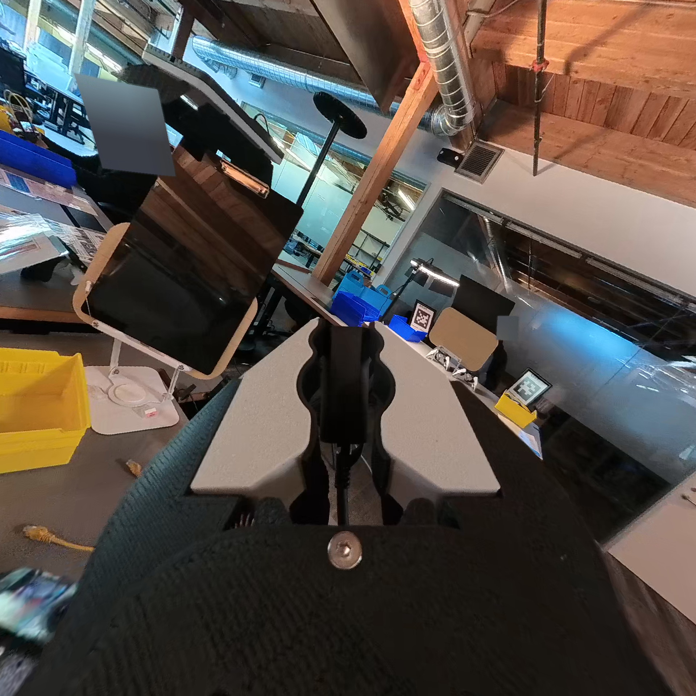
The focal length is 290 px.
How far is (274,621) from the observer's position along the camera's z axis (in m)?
0.042

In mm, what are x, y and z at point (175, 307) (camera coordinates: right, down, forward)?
(-374, -89, 634)

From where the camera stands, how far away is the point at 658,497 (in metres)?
2.798

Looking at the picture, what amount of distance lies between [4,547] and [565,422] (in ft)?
13.435

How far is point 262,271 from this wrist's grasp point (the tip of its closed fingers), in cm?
56.3

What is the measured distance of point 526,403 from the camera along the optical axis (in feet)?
7.482

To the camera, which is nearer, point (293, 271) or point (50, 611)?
point (50, 611)

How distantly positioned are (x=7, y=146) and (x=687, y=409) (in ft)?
16.648

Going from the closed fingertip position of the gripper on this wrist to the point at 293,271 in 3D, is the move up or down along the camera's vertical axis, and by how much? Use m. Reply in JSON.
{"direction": "up", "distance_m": 0.695}

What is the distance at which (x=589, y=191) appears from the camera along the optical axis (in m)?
3.009

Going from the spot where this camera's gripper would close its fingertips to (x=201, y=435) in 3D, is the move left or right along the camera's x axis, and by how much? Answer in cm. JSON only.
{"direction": "left", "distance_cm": 3.8}

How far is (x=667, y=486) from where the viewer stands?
2790 mm

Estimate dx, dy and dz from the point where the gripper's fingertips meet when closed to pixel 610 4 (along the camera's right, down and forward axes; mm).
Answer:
(1748, -2272, 1787)

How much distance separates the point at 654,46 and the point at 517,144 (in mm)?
1523

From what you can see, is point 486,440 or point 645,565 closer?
point 486,440

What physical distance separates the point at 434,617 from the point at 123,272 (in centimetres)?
77.7

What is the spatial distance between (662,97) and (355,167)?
3.442 m

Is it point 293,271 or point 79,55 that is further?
point 79,55

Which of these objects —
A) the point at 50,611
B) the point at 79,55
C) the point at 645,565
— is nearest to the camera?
the point at 50,611

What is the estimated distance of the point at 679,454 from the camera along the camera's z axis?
9.012ft

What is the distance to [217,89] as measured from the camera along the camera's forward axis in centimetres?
57.3

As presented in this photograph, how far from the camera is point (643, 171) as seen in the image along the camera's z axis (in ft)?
9.011

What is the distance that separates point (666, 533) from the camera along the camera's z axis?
9.087 feet

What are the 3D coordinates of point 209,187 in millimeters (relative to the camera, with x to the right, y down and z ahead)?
(-299, -348, 631)

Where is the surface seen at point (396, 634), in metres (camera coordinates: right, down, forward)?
(0.007, 0.040, 0.041)

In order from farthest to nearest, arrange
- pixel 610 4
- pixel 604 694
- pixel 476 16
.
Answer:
pixel 476 16, pixel 610 4, pixel 604 694

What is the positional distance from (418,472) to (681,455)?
4217mm
